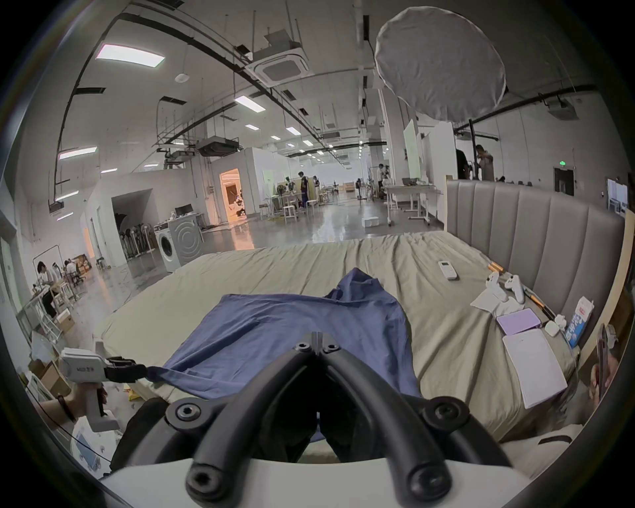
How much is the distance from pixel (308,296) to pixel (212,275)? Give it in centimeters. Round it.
~66 centimeters
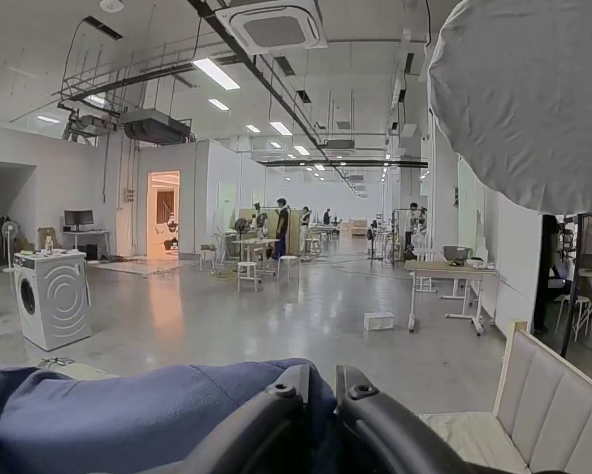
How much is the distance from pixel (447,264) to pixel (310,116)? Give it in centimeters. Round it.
~665 centimeters
